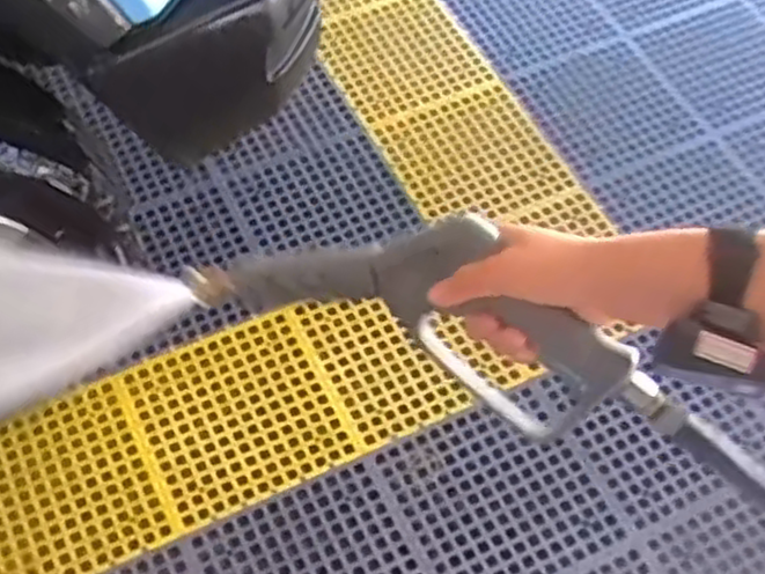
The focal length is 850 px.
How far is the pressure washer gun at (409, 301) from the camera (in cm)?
63.8
